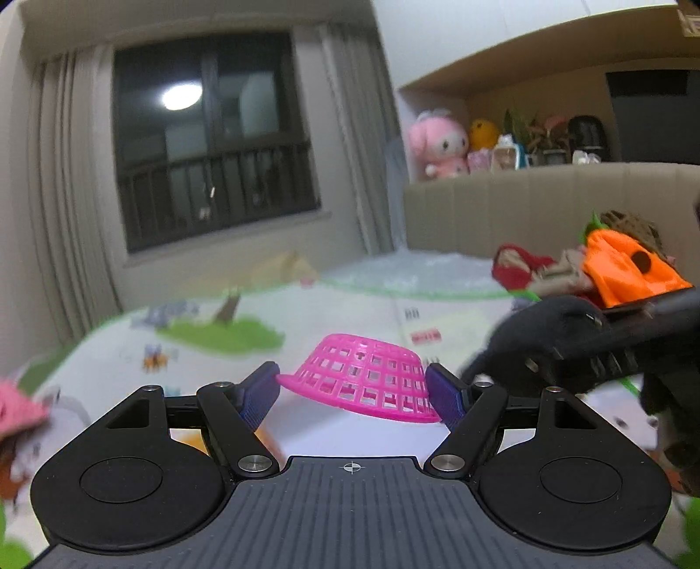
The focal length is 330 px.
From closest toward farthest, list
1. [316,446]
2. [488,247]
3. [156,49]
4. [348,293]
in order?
[316,446] < [348,293] < [488,247] < [156,49]

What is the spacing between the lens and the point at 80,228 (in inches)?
55.20

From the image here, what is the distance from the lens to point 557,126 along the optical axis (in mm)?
984

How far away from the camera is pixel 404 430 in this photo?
1.229 feet

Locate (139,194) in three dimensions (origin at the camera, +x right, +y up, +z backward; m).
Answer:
(-1.353, 0.600, -1.714)

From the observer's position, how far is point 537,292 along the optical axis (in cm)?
60.3

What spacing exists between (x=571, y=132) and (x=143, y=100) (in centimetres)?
246.2

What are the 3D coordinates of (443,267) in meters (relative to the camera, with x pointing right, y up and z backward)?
(0.333, 0.076, -1.144)

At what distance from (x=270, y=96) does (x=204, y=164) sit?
70.6cm

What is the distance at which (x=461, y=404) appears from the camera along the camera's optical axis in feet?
0.334

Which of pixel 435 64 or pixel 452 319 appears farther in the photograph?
pixel 435 64

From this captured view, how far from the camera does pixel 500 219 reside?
1112 millimetres

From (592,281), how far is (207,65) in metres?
2.526

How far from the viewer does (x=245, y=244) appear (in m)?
2.065

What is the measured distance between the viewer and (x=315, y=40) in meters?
2.037

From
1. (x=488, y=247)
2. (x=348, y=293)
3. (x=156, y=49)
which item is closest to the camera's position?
(x=348, y=293)

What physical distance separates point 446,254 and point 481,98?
1.047 metres

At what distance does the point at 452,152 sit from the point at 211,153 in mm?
1530

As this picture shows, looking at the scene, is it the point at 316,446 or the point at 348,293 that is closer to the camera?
the point at 316,446

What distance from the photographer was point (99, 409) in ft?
1.303

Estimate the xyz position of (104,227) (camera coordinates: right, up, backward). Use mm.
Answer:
(-1484, 366, -1529)

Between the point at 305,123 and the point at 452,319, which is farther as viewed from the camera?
the point at 305,123

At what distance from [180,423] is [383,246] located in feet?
7.612
